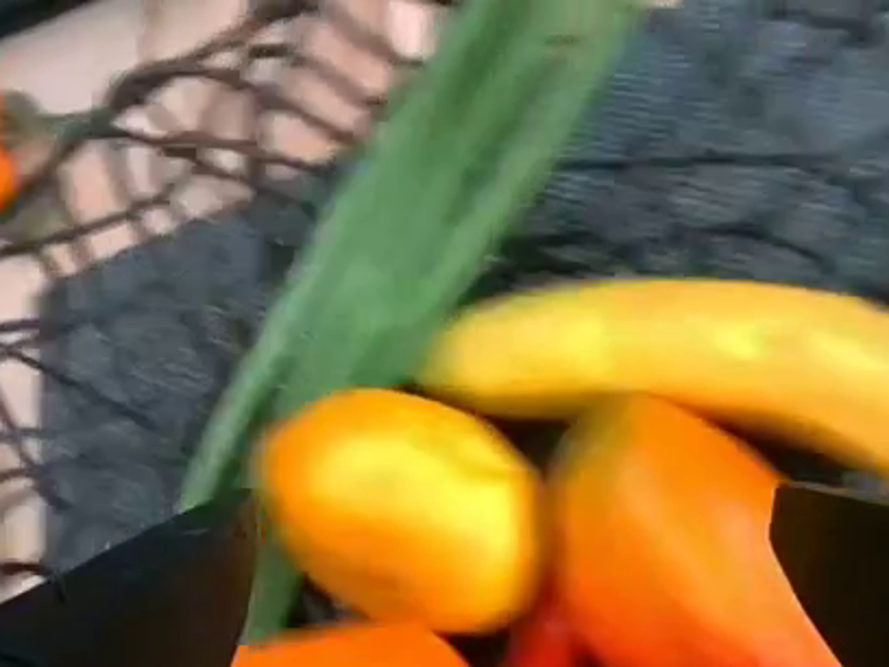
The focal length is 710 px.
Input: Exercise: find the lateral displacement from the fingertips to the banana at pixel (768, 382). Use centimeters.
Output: right: 5.6 cm
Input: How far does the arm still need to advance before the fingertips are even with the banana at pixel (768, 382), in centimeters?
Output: 4.4 cm
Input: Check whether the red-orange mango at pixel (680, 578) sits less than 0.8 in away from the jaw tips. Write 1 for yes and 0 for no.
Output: 0
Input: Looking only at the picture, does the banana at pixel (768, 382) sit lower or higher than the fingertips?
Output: higher
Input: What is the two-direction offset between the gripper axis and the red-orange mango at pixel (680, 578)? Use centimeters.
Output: right: 3.5 cm, then down: 2.9 cm
